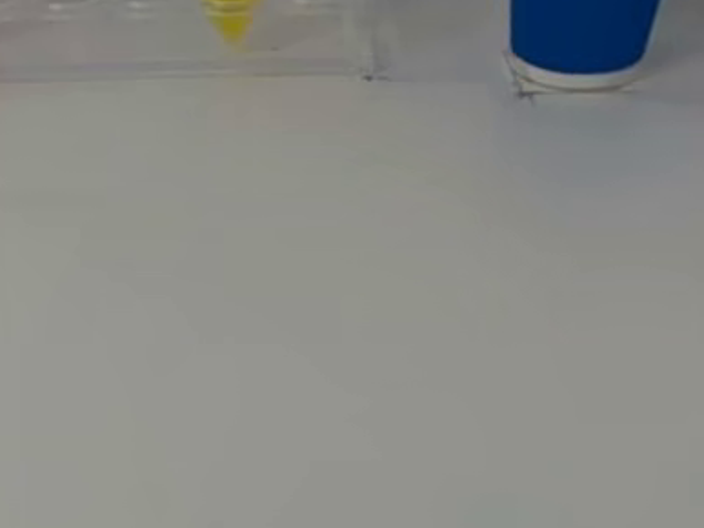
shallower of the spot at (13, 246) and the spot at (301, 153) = The spot at (13, 246)
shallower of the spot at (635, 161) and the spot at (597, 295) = The spot at (597, 295)
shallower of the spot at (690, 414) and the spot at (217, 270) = The spot at (690, 414)
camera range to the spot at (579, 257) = 42.6cm
